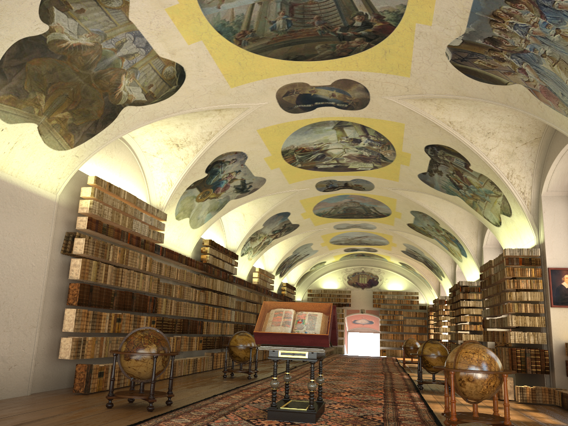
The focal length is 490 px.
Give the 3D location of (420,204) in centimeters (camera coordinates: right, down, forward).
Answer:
(564, -74, 2038)

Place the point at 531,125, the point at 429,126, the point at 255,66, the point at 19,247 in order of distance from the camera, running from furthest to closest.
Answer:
the point at 429,126
the point at 531,125
the point at 255,66
the point at 19,247

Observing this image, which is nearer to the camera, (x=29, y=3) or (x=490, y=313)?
(x=29, y=3)

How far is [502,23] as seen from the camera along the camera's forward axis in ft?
26.9

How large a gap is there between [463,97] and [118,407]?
31.2 feet

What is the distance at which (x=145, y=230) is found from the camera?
13.7 m

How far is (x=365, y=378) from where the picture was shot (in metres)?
16.9

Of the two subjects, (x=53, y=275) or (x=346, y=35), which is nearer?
(x=346, y=35)

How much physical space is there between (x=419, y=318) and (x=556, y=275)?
25750mm

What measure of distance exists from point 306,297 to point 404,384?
24371 millimetres

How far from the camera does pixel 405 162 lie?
53.9ft

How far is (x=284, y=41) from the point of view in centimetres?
1045

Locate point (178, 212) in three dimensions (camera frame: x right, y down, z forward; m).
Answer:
(-3.47, -0.35, 16.14)

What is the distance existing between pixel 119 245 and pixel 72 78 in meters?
5.37

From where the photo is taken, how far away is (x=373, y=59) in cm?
1084

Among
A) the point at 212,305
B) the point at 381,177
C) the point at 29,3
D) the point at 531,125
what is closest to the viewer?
the point at 29,3

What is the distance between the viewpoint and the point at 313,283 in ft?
129

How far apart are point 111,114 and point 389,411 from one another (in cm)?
850

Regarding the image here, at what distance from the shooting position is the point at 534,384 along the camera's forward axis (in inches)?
524

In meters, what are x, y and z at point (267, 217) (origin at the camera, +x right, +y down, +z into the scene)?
(-0.75, -0.23, 22.42)

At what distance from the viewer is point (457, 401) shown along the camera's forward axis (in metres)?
11.7

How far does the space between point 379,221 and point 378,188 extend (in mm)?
6092

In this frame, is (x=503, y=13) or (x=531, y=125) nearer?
(x=503, y=13)
